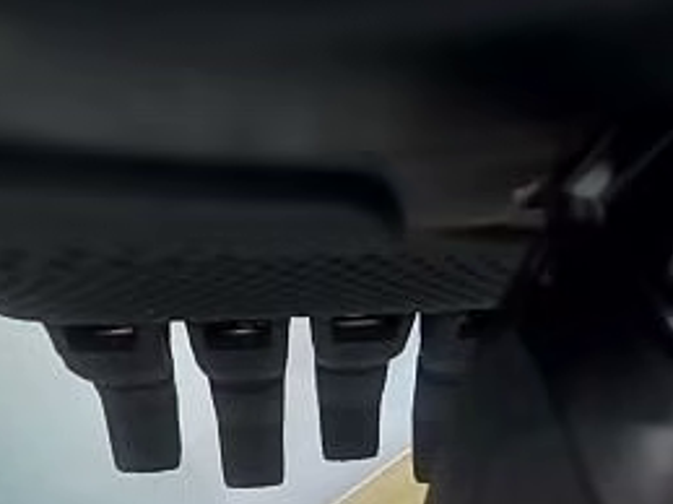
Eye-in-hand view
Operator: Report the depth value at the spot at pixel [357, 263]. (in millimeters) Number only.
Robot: 79
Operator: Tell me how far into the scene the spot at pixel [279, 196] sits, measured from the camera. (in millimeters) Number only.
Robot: 68
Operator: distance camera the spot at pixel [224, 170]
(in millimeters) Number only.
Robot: 65
